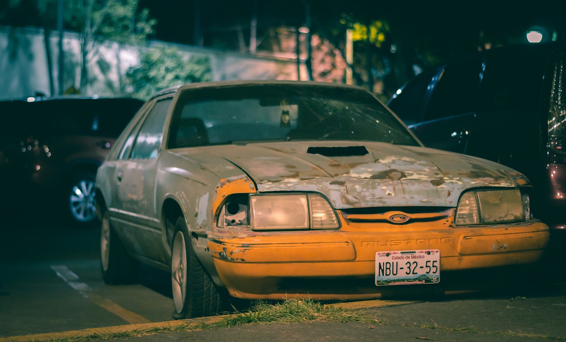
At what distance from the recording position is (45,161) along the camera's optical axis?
11703 mm

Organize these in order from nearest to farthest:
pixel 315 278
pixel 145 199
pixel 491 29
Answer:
pixel 315 278 < pixel 145 199 < pixel 491 29

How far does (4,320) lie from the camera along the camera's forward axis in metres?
5.36

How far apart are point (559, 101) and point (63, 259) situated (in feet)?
16.9

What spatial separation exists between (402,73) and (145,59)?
20138mm

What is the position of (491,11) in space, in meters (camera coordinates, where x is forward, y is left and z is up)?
(14.10, -3.51, 2.68)

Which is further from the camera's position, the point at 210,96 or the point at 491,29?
the point at 491,29

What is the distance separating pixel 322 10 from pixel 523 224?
15.4m

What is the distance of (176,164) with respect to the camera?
5.08 metres

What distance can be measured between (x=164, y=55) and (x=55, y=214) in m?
26.8

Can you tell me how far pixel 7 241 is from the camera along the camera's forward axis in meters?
10.1

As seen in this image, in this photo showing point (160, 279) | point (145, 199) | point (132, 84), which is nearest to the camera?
point (145, 199)

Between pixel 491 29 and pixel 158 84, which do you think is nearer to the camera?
pixel 491 29

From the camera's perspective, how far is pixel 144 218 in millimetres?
5578

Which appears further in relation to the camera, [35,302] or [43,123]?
[43,123]

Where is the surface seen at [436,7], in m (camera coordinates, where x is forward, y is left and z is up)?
(14.34, -2.61, 2.79)

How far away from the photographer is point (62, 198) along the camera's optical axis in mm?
11852

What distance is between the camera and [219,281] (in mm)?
4418

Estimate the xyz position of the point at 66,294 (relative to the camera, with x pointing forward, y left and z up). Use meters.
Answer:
(6.42, 1.66, -0.95)

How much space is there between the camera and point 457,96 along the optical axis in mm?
6988

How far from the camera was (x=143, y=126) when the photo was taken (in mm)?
6414

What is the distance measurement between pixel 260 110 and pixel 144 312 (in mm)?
1580

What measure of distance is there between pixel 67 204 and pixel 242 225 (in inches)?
318
